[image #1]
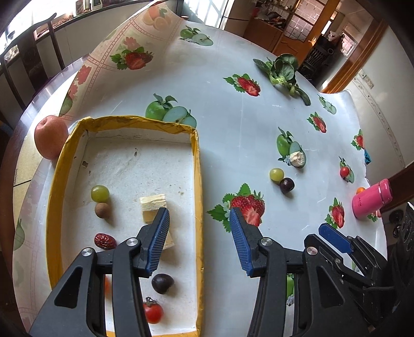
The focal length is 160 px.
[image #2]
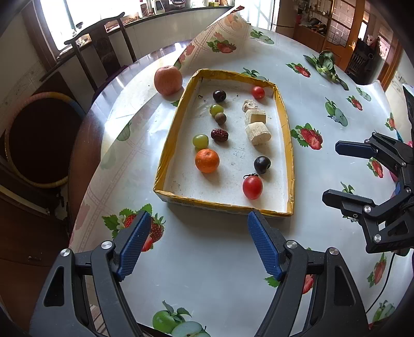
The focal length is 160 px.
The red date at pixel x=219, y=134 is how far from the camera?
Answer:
10.2 inches
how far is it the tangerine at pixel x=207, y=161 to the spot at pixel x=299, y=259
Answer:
7.0 inches
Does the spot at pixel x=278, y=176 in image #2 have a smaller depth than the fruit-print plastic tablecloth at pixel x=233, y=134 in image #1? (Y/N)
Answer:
Y
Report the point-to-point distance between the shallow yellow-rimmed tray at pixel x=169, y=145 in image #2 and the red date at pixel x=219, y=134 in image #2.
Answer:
3.3 inches
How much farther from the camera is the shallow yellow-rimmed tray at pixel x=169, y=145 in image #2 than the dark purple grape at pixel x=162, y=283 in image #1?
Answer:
3.2 inches
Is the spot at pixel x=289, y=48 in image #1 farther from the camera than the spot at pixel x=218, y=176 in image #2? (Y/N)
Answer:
Y
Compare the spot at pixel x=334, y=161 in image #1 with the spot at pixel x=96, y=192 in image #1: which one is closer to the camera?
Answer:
the spot at pixel x=96, y=192 in image #1
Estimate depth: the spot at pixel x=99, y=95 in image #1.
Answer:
9.5 inches
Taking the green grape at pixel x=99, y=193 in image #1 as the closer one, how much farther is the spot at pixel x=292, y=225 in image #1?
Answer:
2.2 inches
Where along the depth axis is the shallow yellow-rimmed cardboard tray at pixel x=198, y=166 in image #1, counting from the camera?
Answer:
7.9 inches
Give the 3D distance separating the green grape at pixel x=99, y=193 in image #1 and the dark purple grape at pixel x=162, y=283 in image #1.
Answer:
5.3 inches
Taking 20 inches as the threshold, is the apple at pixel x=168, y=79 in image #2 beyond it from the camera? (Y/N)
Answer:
N
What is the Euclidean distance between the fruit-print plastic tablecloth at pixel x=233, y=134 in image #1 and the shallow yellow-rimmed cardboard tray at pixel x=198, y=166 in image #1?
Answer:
4.3 inches
